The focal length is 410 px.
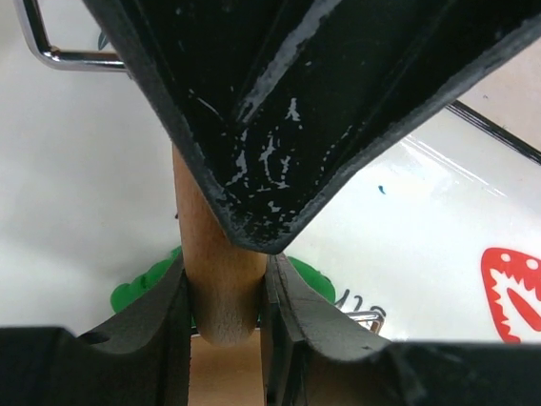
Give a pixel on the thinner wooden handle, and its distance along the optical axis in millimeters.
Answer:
(205, 234), 98 millimeters

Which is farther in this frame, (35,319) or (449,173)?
(449,173)

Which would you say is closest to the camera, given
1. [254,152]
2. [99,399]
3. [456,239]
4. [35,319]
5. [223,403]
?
[99,399]

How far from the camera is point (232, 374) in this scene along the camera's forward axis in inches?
5.75

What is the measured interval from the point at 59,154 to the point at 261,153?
142mm

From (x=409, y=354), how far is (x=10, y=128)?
0.630ft

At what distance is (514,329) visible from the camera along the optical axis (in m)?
0.21

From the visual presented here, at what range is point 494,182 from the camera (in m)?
0.21

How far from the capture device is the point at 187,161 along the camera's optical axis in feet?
0.23

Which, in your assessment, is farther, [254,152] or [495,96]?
[495,96]

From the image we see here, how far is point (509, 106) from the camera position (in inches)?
8.61

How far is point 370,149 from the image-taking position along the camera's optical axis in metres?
0.07

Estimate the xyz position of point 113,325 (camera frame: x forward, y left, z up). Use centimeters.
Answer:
(7.9, 3.1, -2.4)

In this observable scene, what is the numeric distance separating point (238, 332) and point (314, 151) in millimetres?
72

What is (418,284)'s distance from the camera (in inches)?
7.91

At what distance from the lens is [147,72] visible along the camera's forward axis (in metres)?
0.06

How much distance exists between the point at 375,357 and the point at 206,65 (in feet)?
0.14

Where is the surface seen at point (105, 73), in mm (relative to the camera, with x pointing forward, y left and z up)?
(183, 76, 59)
